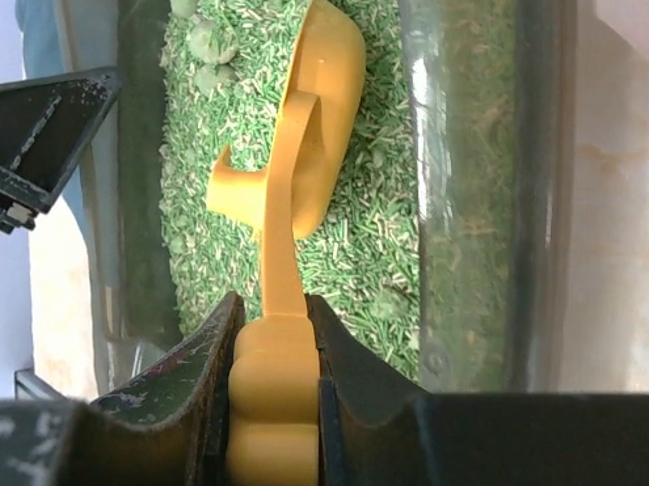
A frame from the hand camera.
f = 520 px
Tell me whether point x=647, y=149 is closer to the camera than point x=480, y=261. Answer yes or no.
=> No
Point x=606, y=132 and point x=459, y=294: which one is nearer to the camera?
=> Point x=459, y=294 is the nearer one.
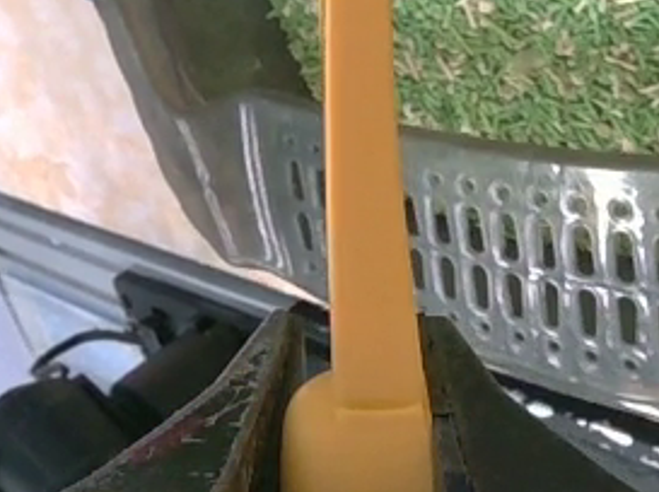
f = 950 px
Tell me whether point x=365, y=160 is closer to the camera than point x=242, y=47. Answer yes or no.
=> Yes
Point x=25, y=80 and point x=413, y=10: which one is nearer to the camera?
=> Point x=413, y=10 is the nearer one.
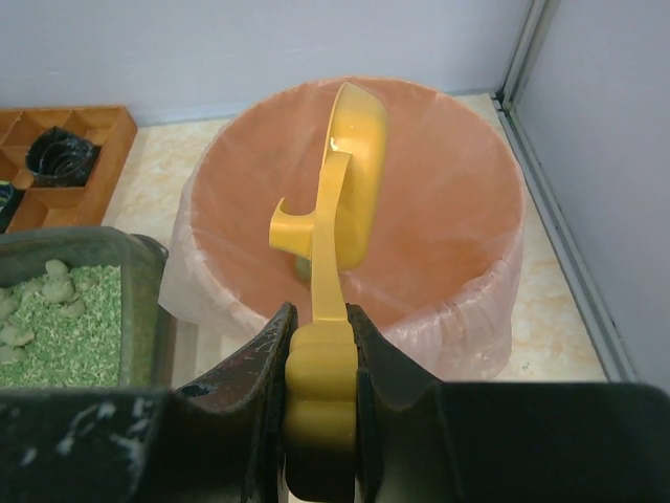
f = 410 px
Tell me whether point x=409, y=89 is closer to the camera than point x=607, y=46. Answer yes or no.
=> Yes
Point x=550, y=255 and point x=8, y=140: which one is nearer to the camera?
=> Point x=550, y=255 is the nearer one.
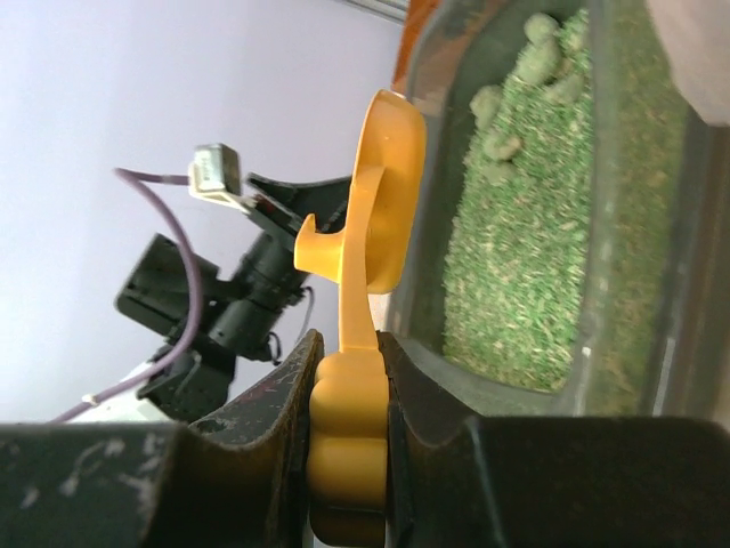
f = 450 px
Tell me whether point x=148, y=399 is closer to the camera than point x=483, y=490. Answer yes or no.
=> No
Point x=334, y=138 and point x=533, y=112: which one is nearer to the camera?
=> Point x=533, y=112 is the nearer one.
